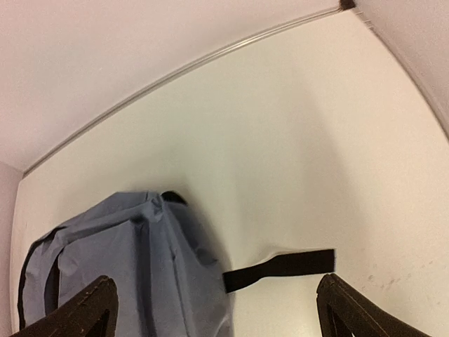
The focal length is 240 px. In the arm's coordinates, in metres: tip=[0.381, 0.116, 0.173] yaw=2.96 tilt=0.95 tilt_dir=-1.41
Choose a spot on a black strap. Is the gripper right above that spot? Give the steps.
Black strap: pixel (280, 265)
Spot straight below the gripper: (289, 274)
Offset right in the picture ≈ -0.009 m
Offset up in the picture ≈ 0.010 m
Picture right, in the arm's axes = (cos(yaw), sin(yaw)) = (cos(2.96), sin(2.96)) = (-0.984, 0.181)
Picture up, in the arm's axes = (-sin(yaw), cos(yaw)) = (-0.181, -0.984)
Move = offset right * picture right + offset up * picture up = -0.009 * (-0.984, 0.181) + 0.010 * (-0.181, -0.984) = (0.007, -0.011) m
New position = tip + move = (0.381, 0.116) + (0.007, -0.011) = (0.388, 0.105) m
Length of the move = sqrt(0.007^2 + (-0.011)^2) = 0.013 m
Lined up (within 0.02 m)? 0.013 < 0.02, so yes
